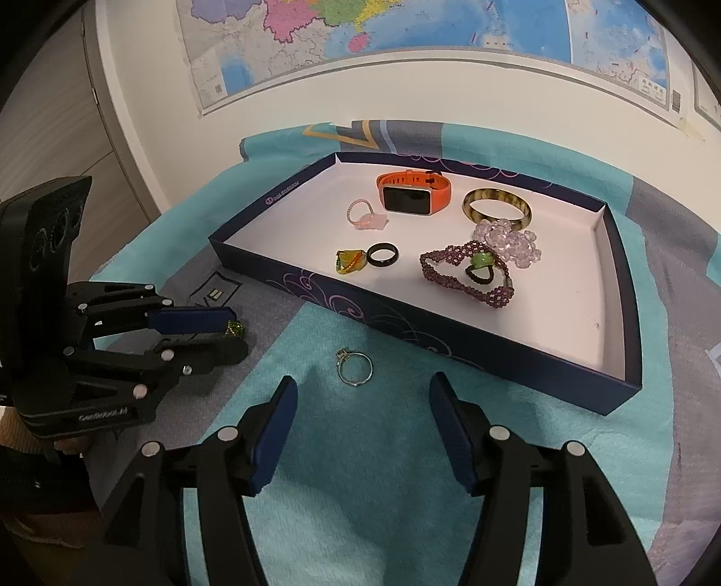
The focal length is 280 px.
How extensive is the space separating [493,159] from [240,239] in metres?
0.301

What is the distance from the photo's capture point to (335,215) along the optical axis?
9.46 inches

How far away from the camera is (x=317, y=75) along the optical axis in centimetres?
31.7

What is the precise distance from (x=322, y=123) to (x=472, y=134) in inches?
9.77

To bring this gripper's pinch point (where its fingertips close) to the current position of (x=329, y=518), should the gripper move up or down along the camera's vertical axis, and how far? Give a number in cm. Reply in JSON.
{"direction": "down", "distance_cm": 5.2}

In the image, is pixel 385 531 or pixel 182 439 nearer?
pixel 385 531

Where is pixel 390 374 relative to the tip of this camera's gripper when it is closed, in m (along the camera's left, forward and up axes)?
(-0.013, 0.006, 0.005)

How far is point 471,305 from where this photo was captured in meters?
0.152

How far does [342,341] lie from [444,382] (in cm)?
6.6

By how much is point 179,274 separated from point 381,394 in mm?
231

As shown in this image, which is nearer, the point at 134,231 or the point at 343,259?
the point at 343,259

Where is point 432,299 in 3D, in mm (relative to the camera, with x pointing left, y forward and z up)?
(-42, 160, 7)

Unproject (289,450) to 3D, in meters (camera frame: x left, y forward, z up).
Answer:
(0.034, 0.117, -0.066)

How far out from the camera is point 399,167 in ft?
0.857

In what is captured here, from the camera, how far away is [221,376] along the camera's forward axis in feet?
0.491

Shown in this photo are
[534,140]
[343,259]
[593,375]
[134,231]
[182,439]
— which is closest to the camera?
[593,375]

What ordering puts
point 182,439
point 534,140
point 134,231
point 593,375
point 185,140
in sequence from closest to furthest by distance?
point 593,375 < point 182,439 < point 534,140 < point 185,140 < point 134,231

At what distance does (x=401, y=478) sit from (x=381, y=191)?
214 millimetres

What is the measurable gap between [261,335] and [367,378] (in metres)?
0.075

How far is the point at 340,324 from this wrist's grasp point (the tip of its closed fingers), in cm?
4.5

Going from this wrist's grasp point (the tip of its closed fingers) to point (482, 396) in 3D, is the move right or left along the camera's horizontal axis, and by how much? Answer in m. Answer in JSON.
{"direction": "right", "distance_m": 0.057}

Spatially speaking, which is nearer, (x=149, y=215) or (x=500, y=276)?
(x=500, y=276)

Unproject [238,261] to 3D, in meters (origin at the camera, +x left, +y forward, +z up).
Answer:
(0.094, 0.193, 0.038)

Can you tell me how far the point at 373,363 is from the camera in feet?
0.463

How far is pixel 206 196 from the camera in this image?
374 mm

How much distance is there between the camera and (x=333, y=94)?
1.104 ft

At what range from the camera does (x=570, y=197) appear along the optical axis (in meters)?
0.179
